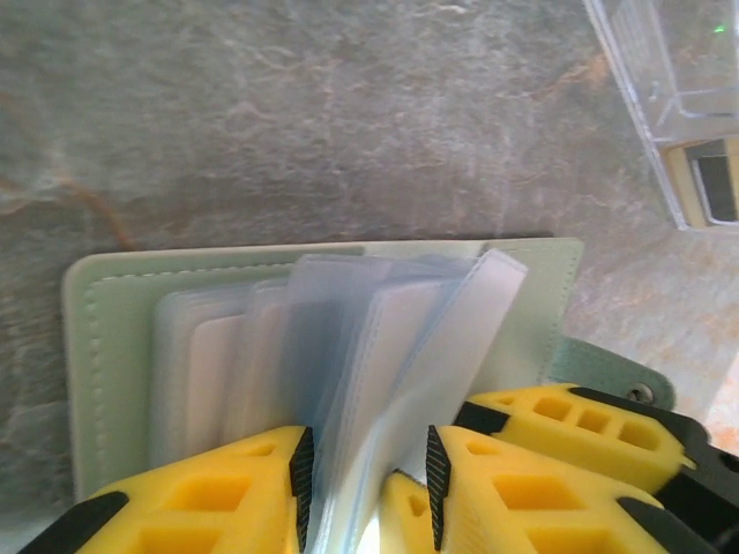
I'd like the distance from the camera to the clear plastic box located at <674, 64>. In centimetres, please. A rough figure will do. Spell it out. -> eighteen centimetres
